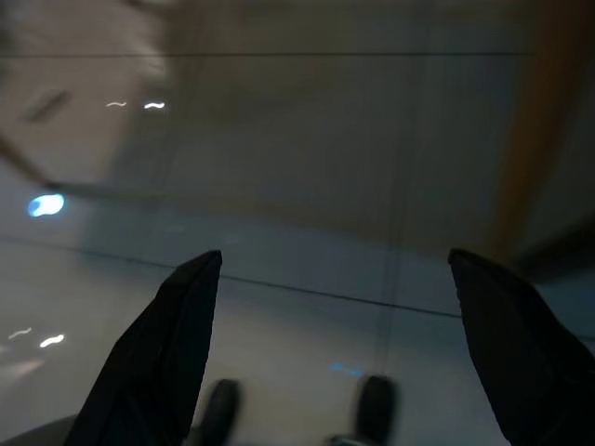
Q1. Determine whether the surface at x=457, y=282 or the surface at x=115, y=238 is closer to the camera.
A1. the surface at x=457, y=282

Q2. How far is the surface at x=110, y=289 from where the picture was taken?
A2. 85.4 centimetres

Q3. Can you see whether the surface at x=408, y=304 or the surface at x=114, y=364 is farther from the camera?
A3. the surface at x=408, y=304

Q4. how far away is the surface at x=372, y=423 from the camera in this shot
A4. 61.0 centimetres

Q5. Give the depth of the surface at x=363, y=78 relative to the camera.
A5. 86.1 centimetres

Q6. The surface at x=457, y=282 is how far from the surface at x=408, y=304?
A6. 62.2 centimetres

